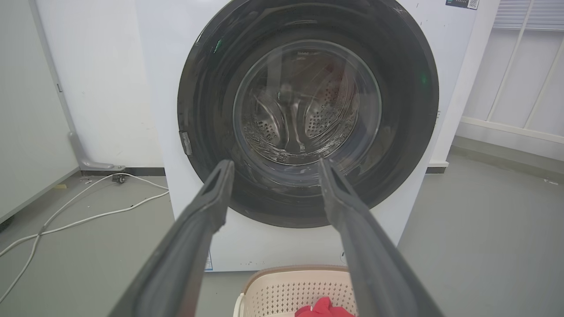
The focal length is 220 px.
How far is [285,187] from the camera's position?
510 millimetres

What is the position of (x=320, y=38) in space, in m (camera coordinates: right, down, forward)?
(0.071, -0.198, 0.376)

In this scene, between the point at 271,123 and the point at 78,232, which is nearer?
the point at 271,123

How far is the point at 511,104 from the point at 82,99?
2.52 meters

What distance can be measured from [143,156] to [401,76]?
117.0 centimetres

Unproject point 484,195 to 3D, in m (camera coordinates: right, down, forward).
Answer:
(1.030, 0.216, 1.047)

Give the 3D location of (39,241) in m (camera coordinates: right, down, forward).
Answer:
(-0.857, 0.319, 0.730)

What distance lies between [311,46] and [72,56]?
106.4 cm

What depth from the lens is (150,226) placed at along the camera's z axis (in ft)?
2.72

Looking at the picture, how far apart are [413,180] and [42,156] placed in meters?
1.36

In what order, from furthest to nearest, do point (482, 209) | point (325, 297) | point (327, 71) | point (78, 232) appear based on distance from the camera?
1. point (482, 209)
2. point (78, 232)
3. point (325, 297)
4. point (327, 71)

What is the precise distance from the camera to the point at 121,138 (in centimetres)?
105.0

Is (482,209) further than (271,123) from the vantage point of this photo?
Yes

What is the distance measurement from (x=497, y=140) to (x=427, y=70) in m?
1.75

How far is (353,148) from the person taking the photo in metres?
0.52

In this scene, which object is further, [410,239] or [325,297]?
[410,239]

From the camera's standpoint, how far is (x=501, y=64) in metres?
1.38

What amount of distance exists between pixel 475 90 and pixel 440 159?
74.6 cm

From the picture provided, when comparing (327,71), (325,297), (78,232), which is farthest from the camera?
(78,232)

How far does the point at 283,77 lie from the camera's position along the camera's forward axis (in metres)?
0.43

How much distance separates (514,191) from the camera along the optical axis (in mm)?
1071

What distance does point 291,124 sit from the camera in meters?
0.50

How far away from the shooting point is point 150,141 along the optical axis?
1.06 m
